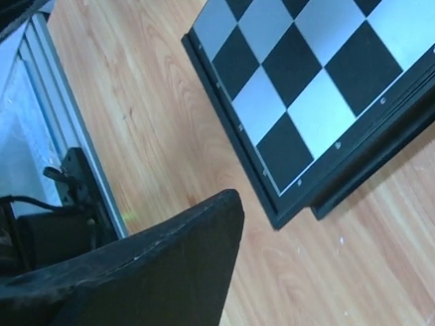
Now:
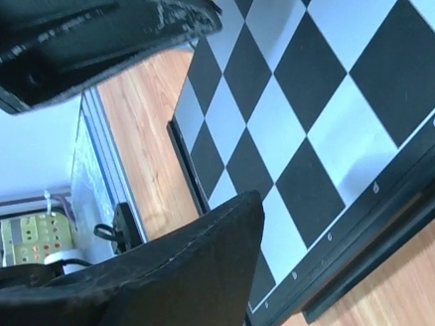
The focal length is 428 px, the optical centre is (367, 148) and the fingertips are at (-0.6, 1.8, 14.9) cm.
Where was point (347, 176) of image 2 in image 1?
[407, 44]
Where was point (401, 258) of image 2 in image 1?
[424, 139]
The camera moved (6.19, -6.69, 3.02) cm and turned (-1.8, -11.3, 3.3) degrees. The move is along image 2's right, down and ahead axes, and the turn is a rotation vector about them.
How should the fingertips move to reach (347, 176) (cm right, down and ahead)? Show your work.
In image 1: (407, 44)
Lens distortion: small
Corrected for the turn = (407, 44) rotated by (1.8, 11.3, -3.3) degrees = (489, 21)
Parallax in y = 21 - 176 = -155 px
Pixels from centre = 21 - 148 = -127 px
Depth = (focal length * move down - pixels from centre * move ahead) / parallax = (428 * (-6.69) - (-127) * 3.02) / (-155) = (-2863.32 - (-383.54)) / (-155) = -2479.78 / (-155) = 16.0 cm
Right of the camera = (x - centre x) * depth / focal length = (347 - 367) * 16.0 / 428 = -0.7 cm
Down from the camera = (y - centre y) * depth / focal length = (176 - 148) * 16.0 / 428 = 1.0 cm
Offset = (right, down, depth) - fingertips = (-0.7, 1.0, 16.0) - (-0.6, 1.8, 14.9) = (-0.1, -0.8, 1.1) cm
Is that point where the fingertips would close? maybe
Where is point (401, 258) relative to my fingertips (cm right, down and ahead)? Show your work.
In image 1: (424, 139)
Lens distortion: small
Corrected for the turn = (424, 139) rotated by (1.8, 11.3, -3.3) degrees = (512, 119)
Parallax in y = 119 - 258 = -139 px
Pixels from centre = 119 - 148 = -29 px
Depth = (focal length * move down - pixels from centre * move ahead) / parallax = (428 * (-6.69) - (-29) * 3.02) / (-139) = (-2863.32 - (-87.58)) / (-139) = -2775.74 / (-139) = 20.0 cm
Right of the camera = (x - centre x) * depth / focal length = (401 - 367) * 20.0 / 428 = 1.6 cm
Down from the camera = (y - centre y) * depth / focal length = (258 - 148) * 20.0 / 428 = 5.1 cm
Offset = (right, down, depth) - fingertips = (1.6, 5.1, 20.0) - (-0.6, 1.8, 14.9) = (2.2, 3.3, 5.1) cm
Is that point where the fingertips would close? no
